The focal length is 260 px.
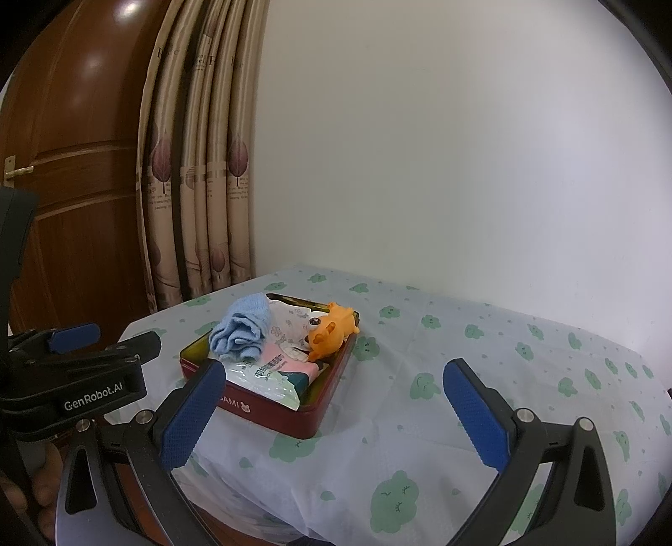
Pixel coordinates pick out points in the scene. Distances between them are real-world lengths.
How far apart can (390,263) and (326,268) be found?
200 mm

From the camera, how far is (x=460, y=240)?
586 millimetres

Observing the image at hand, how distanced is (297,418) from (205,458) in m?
0.113

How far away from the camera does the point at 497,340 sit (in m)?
0.439

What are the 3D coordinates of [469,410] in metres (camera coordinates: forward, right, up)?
(0.079, 0.050, -0.046)

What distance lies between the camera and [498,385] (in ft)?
1.050

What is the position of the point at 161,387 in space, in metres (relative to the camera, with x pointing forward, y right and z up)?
(0.277, -0.238, -0.138)

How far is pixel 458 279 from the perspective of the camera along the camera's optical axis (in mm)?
614

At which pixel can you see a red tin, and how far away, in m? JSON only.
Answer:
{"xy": [269, 416], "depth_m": 0.237}

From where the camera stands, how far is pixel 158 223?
0.637 meters

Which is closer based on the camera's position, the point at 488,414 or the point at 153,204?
the point at 488,414

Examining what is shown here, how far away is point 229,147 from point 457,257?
81.9 centimetres

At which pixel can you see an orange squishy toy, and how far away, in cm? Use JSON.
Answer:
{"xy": [332, 332], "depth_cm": 30.8}

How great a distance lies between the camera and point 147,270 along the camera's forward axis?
25.35 inches

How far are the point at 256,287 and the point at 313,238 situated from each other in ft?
0.896

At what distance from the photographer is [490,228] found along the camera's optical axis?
534 millimetres

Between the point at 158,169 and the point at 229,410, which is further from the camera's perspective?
the point at 158,169

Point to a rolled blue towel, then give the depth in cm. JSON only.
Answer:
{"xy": [244, 328], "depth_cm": 25.2}

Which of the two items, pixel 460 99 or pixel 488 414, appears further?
pixel 460 99

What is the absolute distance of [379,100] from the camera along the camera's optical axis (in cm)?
56.2
